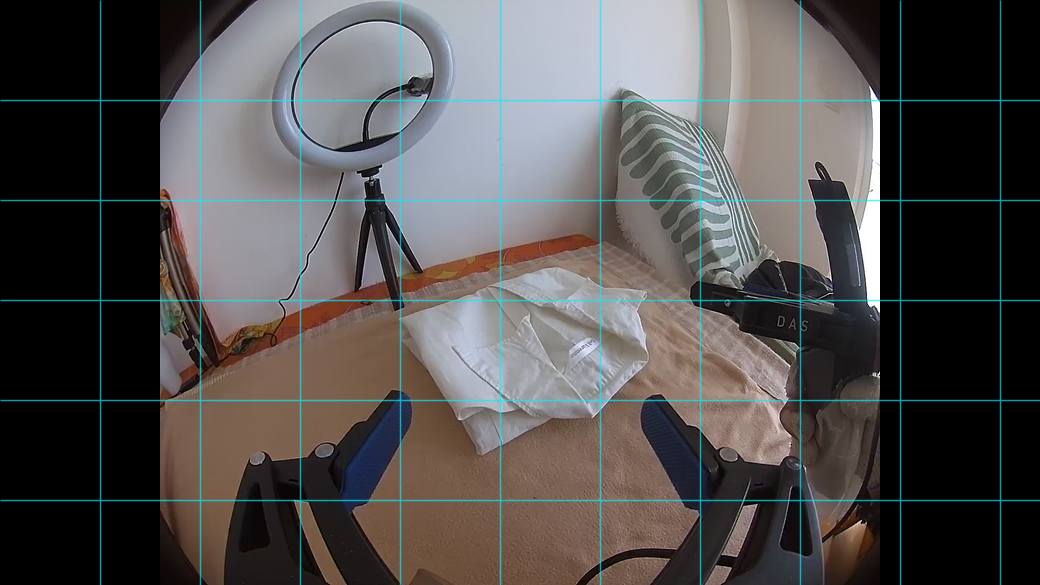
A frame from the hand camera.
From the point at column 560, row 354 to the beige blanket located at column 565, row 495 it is 14.0 centimetres.
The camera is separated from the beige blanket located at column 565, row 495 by 20.1 centimetres.
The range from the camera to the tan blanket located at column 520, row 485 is 20.8 centimetres.
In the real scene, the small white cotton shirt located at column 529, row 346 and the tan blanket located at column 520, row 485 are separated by 13.8 centimetres, point to point.
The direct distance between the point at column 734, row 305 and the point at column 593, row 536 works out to 20.7 centimetres.
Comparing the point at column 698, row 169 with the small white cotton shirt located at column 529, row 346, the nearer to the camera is the small white cotton shirt located at column 529, row 346.
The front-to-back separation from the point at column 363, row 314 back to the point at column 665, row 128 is 12.4 centimetres.
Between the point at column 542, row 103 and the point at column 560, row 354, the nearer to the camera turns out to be the point at column 560, row 354.
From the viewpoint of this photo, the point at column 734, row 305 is 13.8 centimetres away.
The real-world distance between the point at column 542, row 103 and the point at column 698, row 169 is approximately 44.2 centimetres.
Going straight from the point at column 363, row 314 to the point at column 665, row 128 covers 75.9 centimetres.
